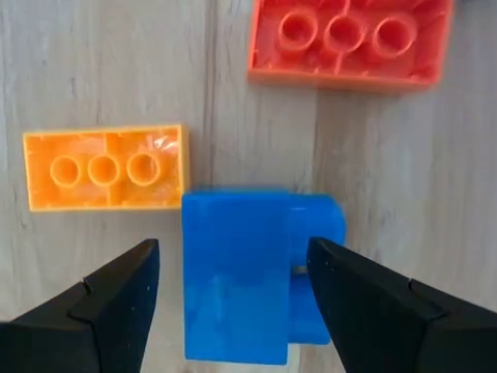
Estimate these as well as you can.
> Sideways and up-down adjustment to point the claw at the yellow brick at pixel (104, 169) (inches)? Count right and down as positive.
[-1.9, -0.7]
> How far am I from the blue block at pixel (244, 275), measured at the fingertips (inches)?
0.6
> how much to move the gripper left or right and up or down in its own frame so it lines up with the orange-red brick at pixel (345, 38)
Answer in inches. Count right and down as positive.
[1.5, -2.6]
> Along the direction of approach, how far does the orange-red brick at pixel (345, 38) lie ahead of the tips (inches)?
1.1
